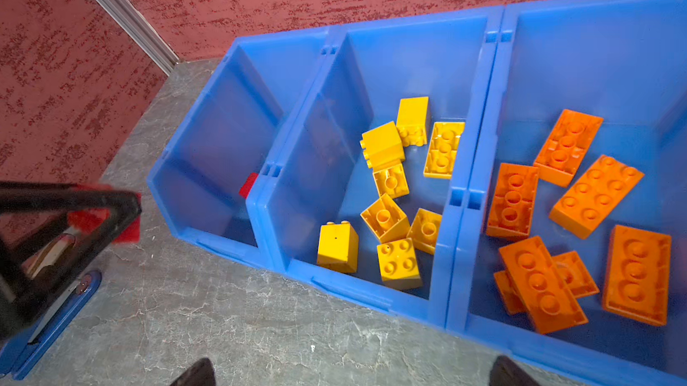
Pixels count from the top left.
If a marble started at the orange brick @ (638, 262) and rolled straight toward the right edge of the photo, would it cross the photo's centre line?
[a] yes
[b] no
-> b
If the picture were reflected across its vertical centre line, is the yellow square brick @ (423, 234) then to the left or right of the orange brick @ (638, 262)?
[a] right
[b] left
-> a
